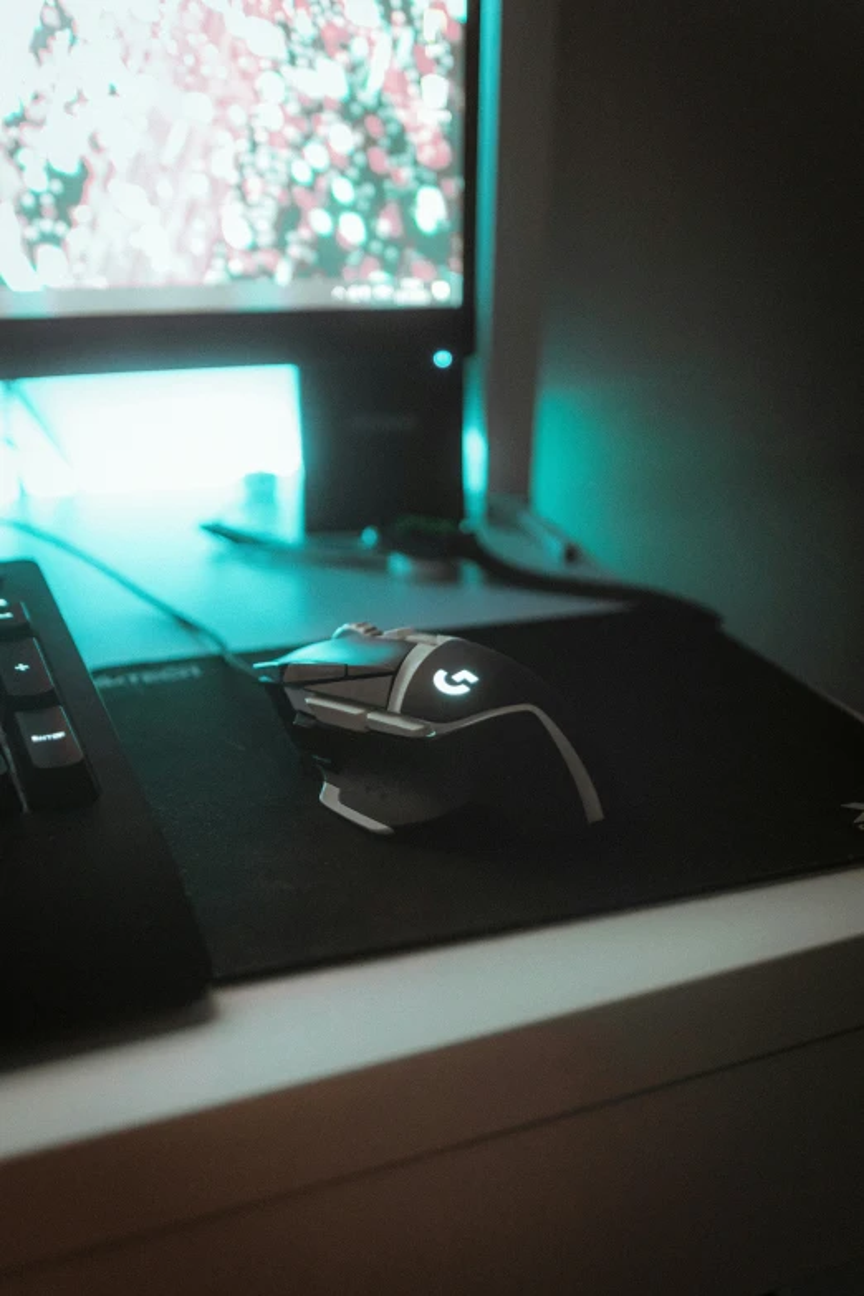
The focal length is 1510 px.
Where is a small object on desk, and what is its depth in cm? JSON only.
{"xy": [431, 732], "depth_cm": 48.1}
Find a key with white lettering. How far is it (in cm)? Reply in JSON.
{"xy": [50, 760], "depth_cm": 47.2}
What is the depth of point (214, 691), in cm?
57.8
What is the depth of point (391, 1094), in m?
0.423
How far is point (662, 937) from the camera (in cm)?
46.0
